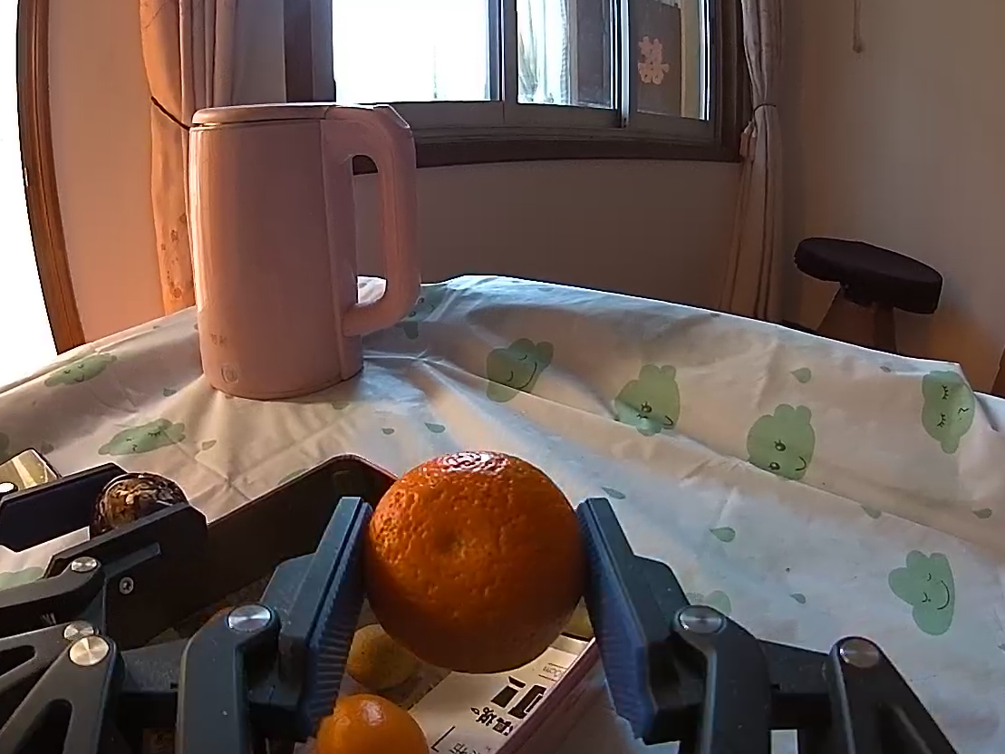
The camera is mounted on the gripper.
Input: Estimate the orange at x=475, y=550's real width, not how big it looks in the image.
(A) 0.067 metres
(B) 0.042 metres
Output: B
